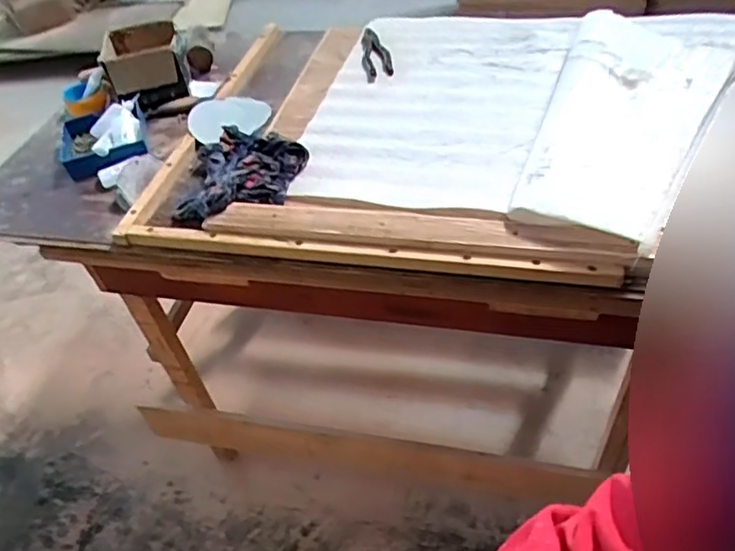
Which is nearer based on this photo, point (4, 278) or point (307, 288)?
point (307, 288)

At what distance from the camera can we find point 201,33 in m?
1.23

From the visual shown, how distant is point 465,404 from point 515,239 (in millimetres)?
855

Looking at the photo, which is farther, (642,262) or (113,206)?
(113,206)

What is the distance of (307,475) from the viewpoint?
1423 mm

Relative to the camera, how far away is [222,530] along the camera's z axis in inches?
53.49

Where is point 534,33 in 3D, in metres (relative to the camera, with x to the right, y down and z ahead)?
(0.305, -0.442, 1.085)

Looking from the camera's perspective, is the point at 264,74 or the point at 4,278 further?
the point at 4,278

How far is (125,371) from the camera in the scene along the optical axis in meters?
1.69

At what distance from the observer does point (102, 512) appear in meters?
1.40

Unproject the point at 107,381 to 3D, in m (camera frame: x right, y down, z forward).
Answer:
(-0.734, 0.299, 1.677)

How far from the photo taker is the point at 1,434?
5.162 ft

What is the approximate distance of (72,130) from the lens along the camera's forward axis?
1057 millimetres

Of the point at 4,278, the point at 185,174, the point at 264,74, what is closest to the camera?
the point at 185,174

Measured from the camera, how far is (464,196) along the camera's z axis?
35.17 inches

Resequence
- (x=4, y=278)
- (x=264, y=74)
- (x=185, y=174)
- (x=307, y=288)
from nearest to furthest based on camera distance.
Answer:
(x=307, y=288)
(x=185, y=174)
(x=264, y=74)
(x=4, y=278)

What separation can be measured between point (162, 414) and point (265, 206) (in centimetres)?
69.4

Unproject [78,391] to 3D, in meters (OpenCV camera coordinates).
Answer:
(-0.805, 0.323, 1.654)

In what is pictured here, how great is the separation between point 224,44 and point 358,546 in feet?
3.67

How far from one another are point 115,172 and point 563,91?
0.72 meters

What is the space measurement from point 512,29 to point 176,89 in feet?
2.15

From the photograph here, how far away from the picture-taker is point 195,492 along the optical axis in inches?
55.74

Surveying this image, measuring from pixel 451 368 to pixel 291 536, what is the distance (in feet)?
1.86
